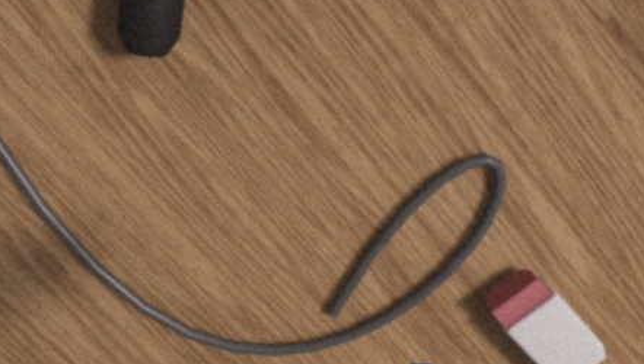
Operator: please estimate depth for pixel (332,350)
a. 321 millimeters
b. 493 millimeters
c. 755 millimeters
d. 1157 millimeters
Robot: a.
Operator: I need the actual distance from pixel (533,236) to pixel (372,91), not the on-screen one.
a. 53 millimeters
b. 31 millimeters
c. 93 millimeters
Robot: c.
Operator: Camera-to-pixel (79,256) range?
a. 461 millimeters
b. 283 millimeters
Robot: b.
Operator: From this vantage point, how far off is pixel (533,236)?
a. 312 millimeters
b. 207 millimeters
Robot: a.
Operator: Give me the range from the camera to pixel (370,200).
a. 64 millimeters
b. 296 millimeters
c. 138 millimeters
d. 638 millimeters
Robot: b.
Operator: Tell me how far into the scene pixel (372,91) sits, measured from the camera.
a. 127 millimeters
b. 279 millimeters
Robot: b.
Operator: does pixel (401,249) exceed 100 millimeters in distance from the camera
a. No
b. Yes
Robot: b.
